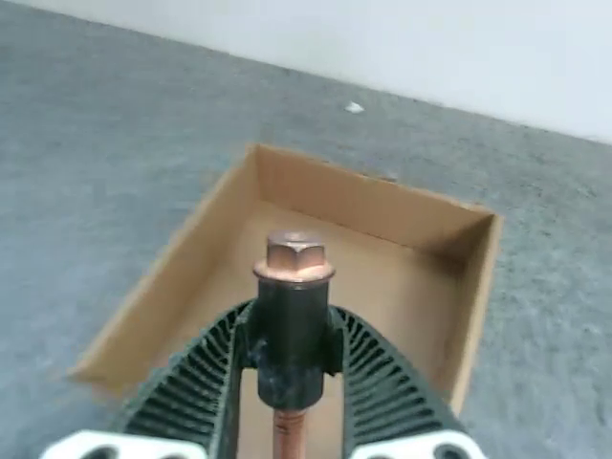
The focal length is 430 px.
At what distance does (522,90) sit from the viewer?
32.9cm

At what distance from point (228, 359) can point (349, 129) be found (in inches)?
10.90

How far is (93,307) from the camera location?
25.5cm

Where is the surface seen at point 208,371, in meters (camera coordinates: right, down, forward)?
(-0.023, 0.031, 0.093)

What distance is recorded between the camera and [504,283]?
260mm

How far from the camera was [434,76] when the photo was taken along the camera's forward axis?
0.348m

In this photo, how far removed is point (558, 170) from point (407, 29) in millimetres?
154

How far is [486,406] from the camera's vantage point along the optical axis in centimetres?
21.7

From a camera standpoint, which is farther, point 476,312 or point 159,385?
point 476,312

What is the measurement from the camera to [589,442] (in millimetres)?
206

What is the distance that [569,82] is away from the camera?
0.311 metres

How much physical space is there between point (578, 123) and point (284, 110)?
0.757 ft

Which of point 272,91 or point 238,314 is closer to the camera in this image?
point 238,314

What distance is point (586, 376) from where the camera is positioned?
226mm

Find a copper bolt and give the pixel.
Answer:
(294, 259)

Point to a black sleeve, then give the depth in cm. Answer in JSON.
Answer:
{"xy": [290, 330], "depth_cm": 10.9}

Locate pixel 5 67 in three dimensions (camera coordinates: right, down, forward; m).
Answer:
(-0.299, -0.156, 0.411)

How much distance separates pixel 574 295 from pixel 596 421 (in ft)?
0.235

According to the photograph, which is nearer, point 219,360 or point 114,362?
point 219,360
